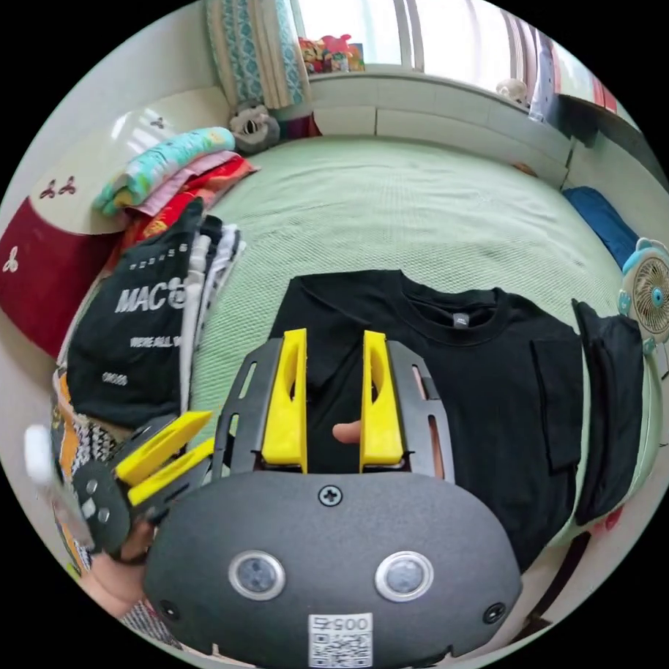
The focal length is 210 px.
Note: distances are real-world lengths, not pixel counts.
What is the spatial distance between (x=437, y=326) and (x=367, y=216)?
32.6 cm

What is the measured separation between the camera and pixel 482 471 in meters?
0.187

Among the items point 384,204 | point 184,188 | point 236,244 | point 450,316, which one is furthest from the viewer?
point 184,188

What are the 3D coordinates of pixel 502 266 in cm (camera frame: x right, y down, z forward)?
(36.8, -15.2, 34.6)

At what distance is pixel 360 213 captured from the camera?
45.7cm

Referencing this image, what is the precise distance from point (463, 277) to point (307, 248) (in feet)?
1.047

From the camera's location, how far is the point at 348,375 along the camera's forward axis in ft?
0.903

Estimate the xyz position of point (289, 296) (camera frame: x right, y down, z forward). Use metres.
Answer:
(-0.077, -0.065, 0.345)

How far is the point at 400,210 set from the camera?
17.85 inches

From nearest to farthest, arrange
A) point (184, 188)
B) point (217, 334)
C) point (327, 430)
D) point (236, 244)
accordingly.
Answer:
point (327, 430) < point (217, 334) < point (236, 244) < point (184, 188)

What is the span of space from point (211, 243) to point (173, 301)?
0.152 metres

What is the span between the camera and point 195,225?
286 mm

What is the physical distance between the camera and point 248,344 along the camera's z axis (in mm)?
318

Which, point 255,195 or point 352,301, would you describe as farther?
point 255,195

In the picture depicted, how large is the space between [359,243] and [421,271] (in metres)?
0.138

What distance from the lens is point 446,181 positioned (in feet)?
1.926

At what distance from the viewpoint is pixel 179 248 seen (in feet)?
0.886

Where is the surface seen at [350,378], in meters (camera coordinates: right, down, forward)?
(0.021, 0.060, 0.273)

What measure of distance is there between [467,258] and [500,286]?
8.9cm

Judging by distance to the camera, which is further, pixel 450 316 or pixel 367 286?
pixel 367 286

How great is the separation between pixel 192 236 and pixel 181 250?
0.032 metres

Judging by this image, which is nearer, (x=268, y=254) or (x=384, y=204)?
(x=268, y=254)

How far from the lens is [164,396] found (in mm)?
238
